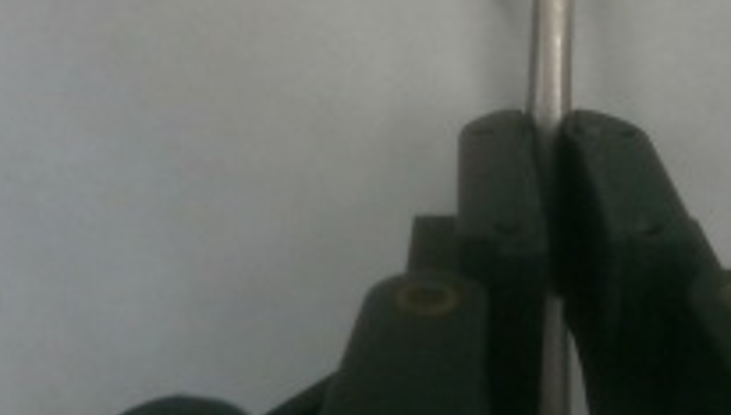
the spot at pixel [331, 104] z-depth	4.8 inches
camera depth of the spot at pixel [729, 51]	4.5 inches
measured depth of the spot at pixel [672, 104]	4.5 inches
the spot at pixel [51, 182] distance from viewpoint	5.0 inches
real distance the spot at pixel [51, 182] to the spot at pixel [722, 1]	4.3 inches
the spot at pixel [722, 1] distance from lens	4.4 inches
sensor-to-spot at pixel [189, 360] distance	5.1 inches
the spot at pixel [161, 239] depth estimate	5.0 inches
